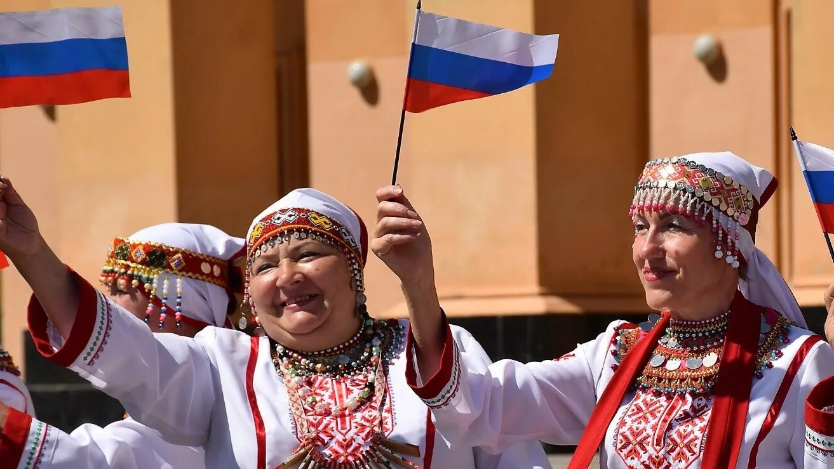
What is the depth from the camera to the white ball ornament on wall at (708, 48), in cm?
1983.5
